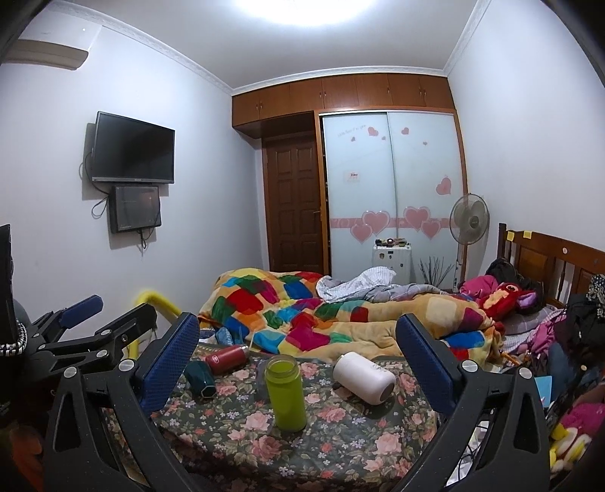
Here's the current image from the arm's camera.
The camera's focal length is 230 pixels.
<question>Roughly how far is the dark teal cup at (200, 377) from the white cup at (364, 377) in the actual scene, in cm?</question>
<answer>38 cm</answer>
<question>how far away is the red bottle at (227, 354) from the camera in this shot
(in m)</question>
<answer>0.59 m</answer>
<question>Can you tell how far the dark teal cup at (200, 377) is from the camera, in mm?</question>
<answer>478 mm</answer>
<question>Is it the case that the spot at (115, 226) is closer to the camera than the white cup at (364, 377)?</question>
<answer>No</answer>
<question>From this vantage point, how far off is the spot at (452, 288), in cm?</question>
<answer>194 cm</answer>
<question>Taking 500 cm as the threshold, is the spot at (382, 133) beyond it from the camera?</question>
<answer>No</answer>
